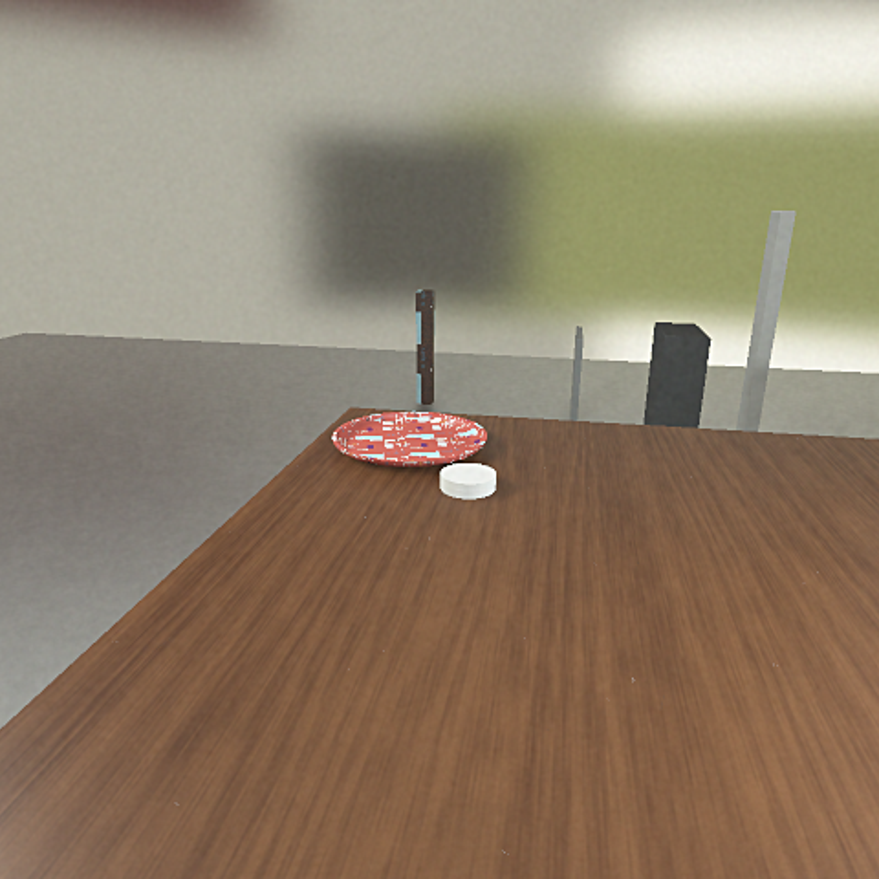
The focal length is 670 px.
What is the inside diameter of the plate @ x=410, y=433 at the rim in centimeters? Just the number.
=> 18
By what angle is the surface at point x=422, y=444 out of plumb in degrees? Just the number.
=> 90
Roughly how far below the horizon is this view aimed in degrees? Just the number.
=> 19
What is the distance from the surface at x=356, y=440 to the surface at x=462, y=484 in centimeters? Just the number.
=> 21
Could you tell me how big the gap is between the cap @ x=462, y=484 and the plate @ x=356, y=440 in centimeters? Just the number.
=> 2
